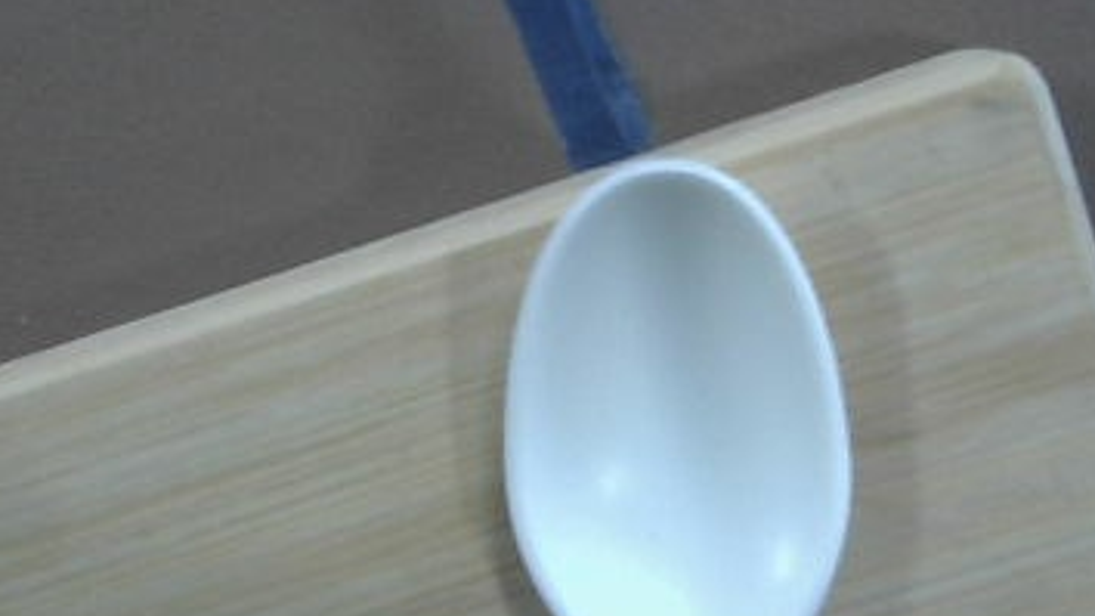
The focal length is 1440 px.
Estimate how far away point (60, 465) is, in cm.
14.6
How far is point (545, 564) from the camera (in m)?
0.137
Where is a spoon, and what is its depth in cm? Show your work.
Position in the image: (672, 391)
Endpoints: (511, 506), (845, 506)
Apparent size = 845 - 511 = 334 px
Real size ≈ 3.2 cm
Distance from the camera = focal length * real size / apparent size = 1440 * 3.2 / 334 = 13.8 cm
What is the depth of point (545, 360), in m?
0.136
